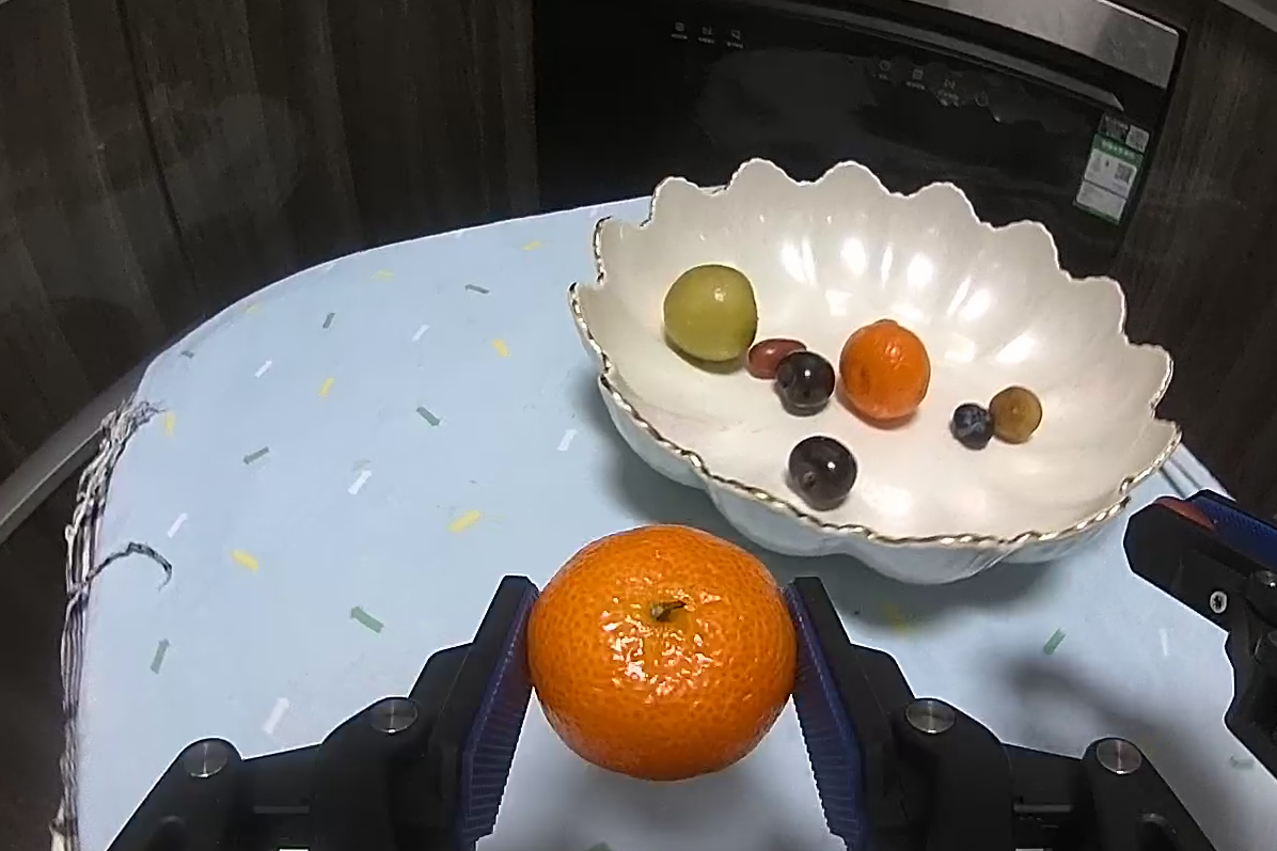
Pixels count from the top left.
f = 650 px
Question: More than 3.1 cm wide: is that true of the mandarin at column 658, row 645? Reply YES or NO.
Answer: YES

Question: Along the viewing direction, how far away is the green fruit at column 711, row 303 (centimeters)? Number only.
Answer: 30.2

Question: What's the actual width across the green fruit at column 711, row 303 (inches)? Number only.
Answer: 1.7

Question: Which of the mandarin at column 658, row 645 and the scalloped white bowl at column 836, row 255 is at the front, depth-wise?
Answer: mandarin

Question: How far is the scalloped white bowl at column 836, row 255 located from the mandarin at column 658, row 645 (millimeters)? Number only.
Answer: 334

